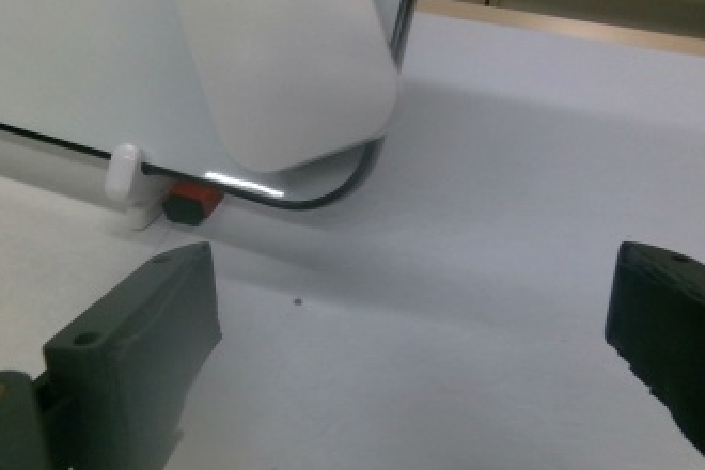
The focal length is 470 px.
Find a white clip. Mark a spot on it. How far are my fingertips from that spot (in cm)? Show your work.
Where the fingertips would meet: pixel (407, 259), depth ≈ 11.2 cm
White clip: pixel (137, 191), depth ≈ 18.4 cm
Forward = object depth - fingertip depth = 18.4 - 11.2 = 7.2 cm
Right of the fingertips ≈ -10.2 cm
Down from the fingertips ≈ -2.3 cm
Straight-line distance = sqrt(forward^2 + right^2 + down^2) = sqrt(7.2^2 + (-10.2)^2 + (-2.3)^2) = 12.7 cm
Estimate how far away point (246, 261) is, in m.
0.185
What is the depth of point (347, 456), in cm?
13.5
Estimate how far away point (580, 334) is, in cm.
16.7
